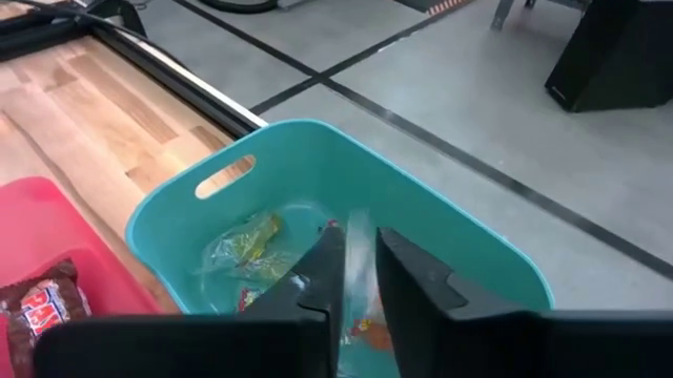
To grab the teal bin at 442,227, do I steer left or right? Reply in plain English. The answer is right.
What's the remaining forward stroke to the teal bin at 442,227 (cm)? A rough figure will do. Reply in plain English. About 9 cm along the axis.
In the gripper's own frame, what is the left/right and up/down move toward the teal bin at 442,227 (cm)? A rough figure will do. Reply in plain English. Move 6 cm to the right and 4 cm down.
